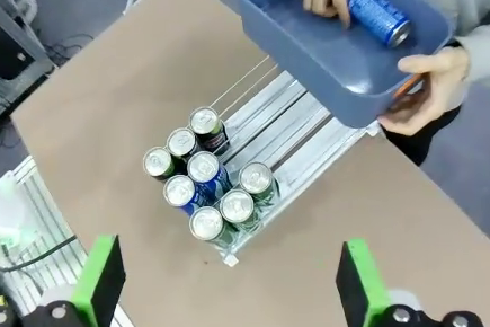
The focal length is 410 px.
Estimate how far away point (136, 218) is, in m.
0.792
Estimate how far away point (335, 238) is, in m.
0.690
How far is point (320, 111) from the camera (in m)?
0.783
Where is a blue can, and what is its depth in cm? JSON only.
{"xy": [375, 11], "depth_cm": 51.5}
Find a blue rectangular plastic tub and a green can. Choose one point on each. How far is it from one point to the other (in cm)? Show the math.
Blue rectangular plastic tub: pixel (365, 81), depth: about 54.8 cm
Green can: pixel (207, 226), depth: about 60.7 cm
Difference in the image plane: about 31.1 cm
Depth difference = 60.7 - 54.8 = 5.9 cm
Total distance = sqrt(difference in the image plane^2 + depth difference^2) = sqrt(31.1^2 + 5.9^2) = 31.7 cm
